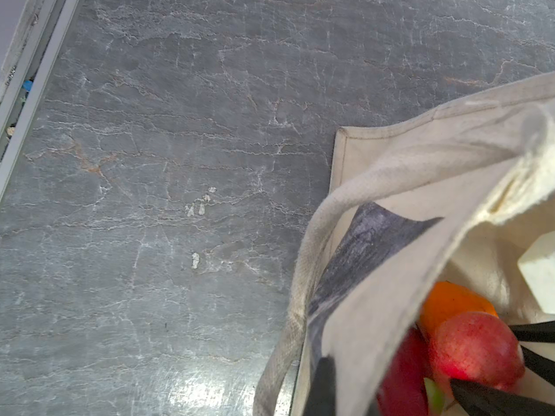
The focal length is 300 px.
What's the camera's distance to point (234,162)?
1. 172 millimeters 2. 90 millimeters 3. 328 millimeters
3
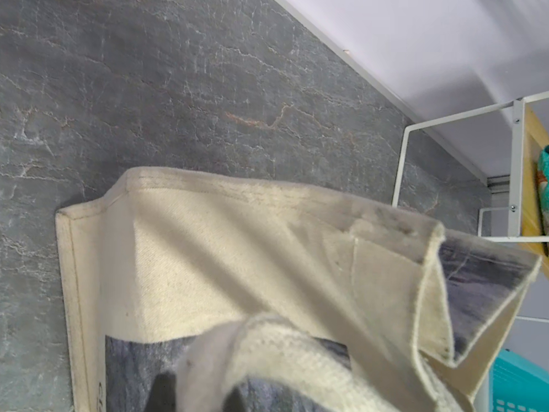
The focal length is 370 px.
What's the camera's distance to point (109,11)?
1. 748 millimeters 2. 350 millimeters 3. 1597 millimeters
2
